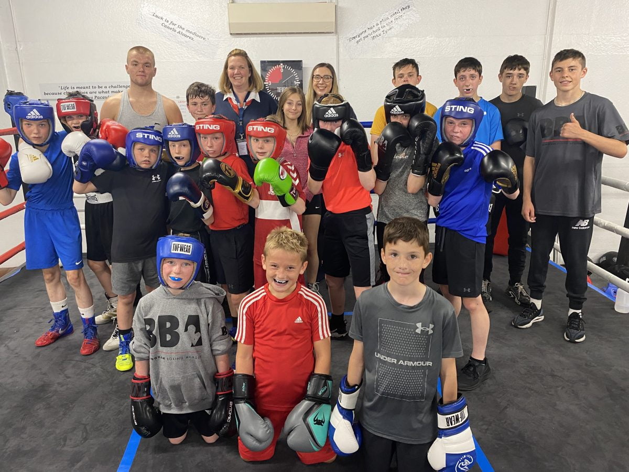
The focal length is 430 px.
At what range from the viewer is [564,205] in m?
2.63

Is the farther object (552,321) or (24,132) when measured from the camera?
(552,321)

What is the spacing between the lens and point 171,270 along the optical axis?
1.80 meters

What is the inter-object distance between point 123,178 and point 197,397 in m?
1.22

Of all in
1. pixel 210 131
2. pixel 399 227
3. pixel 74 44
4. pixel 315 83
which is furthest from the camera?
pixel 74 44

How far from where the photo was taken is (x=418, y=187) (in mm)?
2225

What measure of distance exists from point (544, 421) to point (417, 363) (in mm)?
943

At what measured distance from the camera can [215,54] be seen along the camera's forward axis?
4266 mm

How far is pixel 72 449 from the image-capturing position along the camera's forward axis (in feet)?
6.23

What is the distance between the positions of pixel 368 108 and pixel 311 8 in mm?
1085

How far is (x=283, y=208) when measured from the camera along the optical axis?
2.39 meters

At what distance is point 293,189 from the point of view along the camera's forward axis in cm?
228

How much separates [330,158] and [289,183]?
25 centimetres

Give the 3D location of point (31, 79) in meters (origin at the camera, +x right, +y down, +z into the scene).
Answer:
(-2.81, -1.55, 4.28)

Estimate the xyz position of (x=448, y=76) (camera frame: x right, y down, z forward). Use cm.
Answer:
(135, -160, 434)

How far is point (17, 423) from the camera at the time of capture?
207 centimetres

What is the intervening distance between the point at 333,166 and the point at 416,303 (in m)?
1.02

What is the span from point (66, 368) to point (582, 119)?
11.1 feet

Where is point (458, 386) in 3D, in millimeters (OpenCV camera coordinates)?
(737, 769, 2201)

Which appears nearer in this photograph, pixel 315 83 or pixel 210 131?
pixel 210 131

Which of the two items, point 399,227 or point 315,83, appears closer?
point 399,227

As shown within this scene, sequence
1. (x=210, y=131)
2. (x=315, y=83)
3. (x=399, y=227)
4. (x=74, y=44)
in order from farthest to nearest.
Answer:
(x=74, y=44) → (x=315, y=83) → (x=210, y=131) → (x=399, y=227)

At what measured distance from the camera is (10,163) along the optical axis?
8.27 feet
